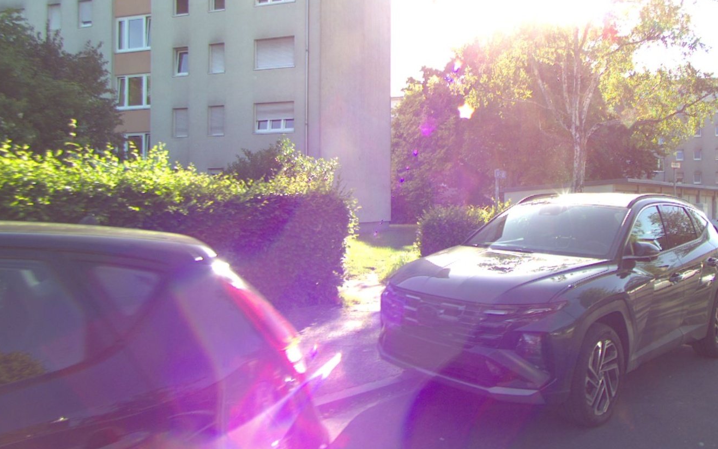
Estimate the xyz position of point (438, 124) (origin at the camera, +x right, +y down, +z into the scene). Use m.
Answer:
(6.44, -7.67, 42.79)

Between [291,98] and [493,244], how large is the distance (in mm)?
18999

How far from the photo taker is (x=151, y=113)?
81.5 ft

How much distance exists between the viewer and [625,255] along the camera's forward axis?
13.5 ft

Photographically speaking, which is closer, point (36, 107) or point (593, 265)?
point (593, 265)

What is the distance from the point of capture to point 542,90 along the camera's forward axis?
1037 inches

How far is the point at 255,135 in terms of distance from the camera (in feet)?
75.8

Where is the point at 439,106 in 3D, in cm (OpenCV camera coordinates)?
(659, -931, 4370)

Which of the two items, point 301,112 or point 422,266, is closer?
point 422,266

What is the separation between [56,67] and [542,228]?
35.6ft

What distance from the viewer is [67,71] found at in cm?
1157

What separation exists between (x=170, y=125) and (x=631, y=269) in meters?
23.5

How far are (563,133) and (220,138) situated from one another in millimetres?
16399

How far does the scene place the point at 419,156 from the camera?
134ft

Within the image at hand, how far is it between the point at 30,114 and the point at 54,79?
135 centimetres

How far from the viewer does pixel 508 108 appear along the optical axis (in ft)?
86.9

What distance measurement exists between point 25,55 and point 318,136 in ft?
39.4

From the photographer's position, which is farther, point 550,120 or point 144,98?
point 550,120

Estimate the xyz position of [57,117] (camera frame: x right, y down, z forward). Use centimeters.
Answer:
(-590, -204, 1086)

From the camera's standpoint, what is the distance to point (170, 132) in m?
24.6

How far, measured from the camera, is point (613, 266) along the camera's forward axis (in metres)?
3.97

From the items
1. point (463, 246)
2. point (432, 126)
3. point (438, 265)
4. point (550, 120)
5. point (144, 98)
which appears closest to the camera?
point (438, 265)

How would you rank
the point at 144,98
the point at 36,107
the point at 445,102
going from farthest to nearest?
the point at 445,102
the point at 144,98
the point at 36,107
